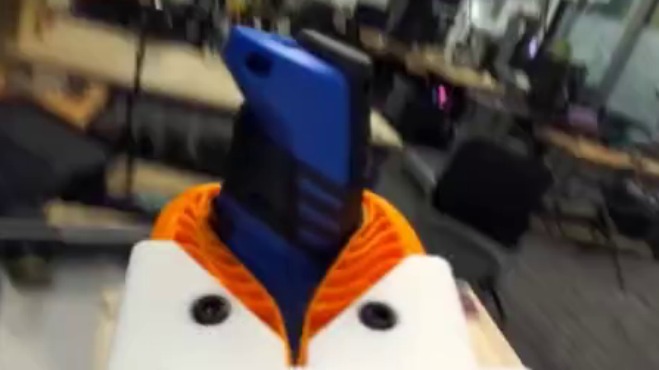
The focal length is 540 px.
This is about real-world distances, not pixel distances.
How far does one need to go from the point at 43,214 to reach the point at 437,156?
3.625 metres

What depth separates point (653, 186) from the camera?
4.057 m

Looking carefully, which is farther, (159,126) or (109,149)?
(159,126)

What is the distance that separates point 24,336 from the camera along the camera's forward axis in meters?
0.283

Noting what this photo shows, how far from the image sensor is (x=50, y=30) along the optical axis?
2.275m

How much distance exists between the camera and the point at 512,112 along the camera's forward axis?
330.3 centimetres

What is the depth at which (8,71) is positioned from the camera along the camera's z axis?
172.8cm

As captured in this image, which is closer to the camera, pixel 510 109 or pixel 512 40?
pixel 510 109

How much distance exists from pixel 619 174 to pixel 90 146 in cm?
375.6

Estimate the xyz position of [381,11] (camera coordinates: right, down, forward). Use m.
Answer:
(0.491, -1.679, 5.207)

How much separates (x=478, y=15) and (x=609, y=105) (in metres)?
1.361

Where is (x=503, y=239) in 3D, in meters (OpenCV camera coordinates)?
(0.658, 0.207, 2.128)

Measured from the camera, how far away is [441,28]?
523.0cm

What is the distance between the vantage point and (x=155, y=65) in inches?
88.67

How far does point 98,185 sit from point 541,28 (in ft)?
13.737

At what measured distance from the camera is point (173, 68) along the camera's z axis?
7.618ft

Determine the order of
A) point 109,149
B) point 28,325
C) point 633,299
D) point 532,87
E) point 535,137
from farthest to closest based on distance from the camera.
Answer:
point 532,87, point 535,137, point 633,299, point 109,149, point 28,325

